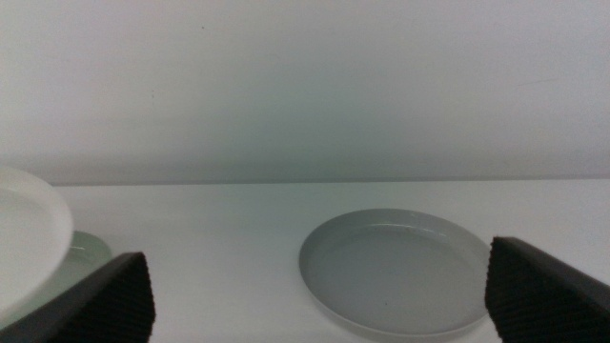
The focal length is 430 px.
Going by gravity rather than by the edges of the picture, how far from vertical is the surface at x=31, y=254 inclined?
approx. 71°
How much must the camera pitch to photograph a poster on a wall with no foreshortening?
approx. 24°
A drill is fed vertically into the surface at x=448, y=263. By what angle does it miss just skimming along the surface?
approx. 89°
